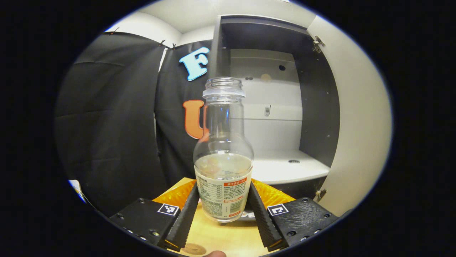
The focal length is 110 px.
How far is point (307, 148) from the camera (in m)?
0.40
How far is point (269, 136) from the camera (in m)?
0.49
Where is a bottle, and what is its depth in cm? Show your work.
Position in the image: (223, 151)
Opposite edges: (194, 149), (252, 149)
Apparent size = 252 − 194 = 58 px
Real size ≈ 5.6 cm
Distance from the camera = focal length × real size ÷ apparent size = 110 × 5.6 ÷ 58 = 10.6 cm
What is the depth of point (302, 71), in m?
0.39
